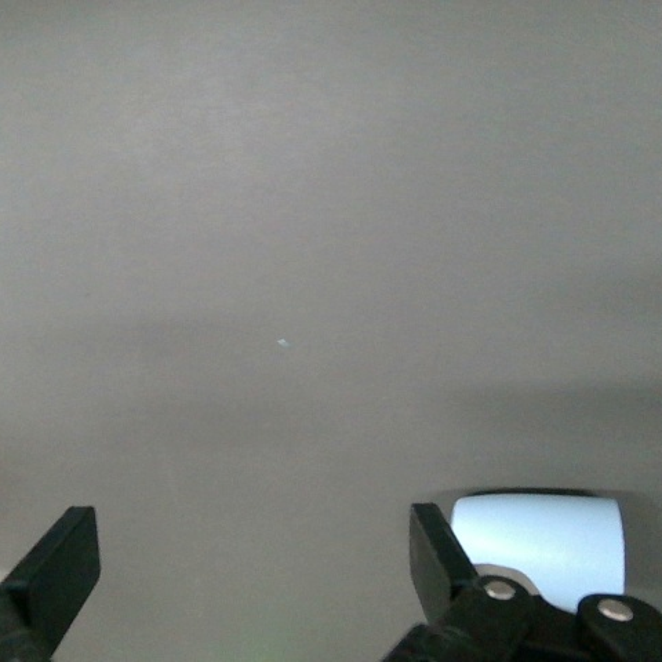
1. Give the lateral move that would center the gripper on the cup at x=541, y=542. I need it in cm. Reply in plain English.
The left/right displacement of the cup at x=541, y=542 relative to the tool tip is 18.5 cm to the right.
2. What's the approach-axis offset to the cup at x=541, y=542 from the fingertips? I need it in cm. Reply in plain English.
The along-axis distance from the fingertips to the cup at x=541, y=542 works out to 19.7 cm.
